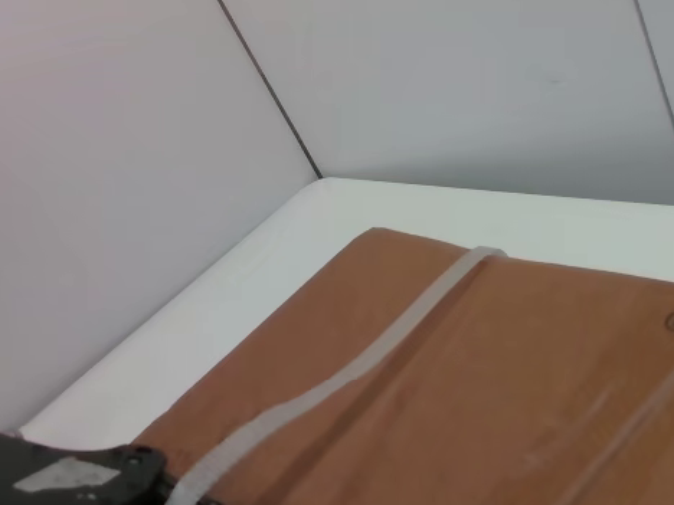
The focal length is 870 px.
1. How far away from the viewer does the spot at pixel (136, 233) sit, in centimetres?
92.6
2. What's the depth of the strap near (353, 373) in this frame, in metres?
0.385
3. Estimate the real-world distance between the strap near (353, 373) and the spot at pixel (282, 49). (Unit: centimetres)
59.1
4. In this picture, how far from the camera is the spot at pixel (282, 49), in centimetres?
91.0
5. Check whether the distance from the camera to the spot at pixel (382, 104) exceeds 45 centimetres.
Yes.
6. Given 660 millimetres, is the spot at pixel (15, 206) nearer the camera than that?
No.
